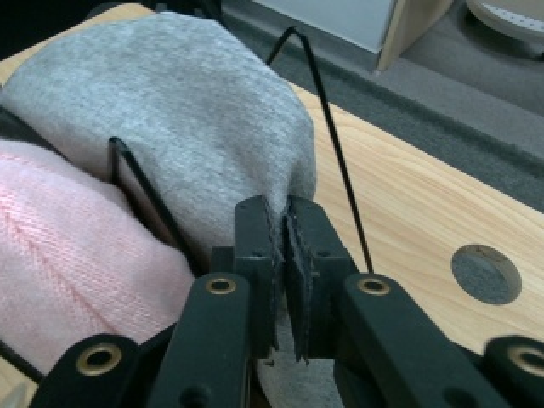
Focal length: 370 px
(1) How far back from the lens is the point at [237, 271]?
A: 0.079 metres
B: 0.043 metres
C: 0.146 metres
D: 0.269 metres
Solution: A
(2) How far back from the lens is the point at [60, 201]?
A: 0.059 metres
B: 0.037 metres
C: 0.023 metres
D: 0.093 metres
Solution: D
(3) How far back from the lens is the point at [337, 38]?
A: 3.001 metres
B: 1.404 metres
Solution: B
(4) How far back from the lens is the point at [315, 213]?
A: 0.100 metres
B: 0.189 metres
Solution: A
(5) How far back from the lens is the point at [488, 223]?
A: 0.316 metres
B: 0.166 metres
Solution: A
